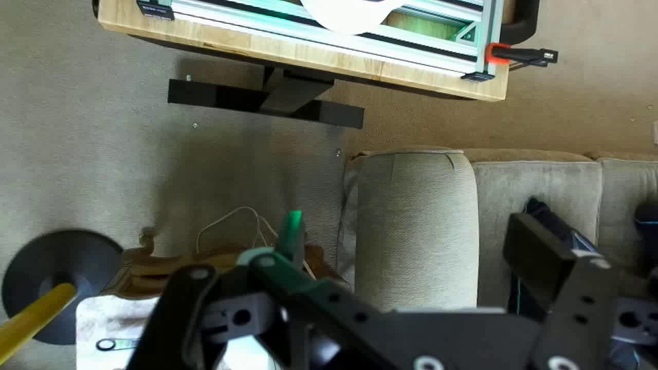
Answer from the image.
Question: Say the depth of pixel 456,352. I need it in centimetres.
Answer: Approximately 8.2 cm.

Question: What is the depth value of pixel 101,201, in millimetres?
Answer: I'd estimate 1182 mm.

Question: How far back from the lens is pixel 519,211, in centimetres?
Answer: Roughly 105.8 cm from the viewpoint.

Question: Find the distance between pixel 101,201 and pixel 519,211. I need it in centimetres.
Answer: My estimate is 125.5 cm.

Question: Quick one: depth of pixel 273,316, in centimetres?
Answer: It's roughly 11.7 cm from the lens.

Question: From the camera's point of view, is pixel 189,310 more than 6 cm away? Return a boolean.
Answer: True

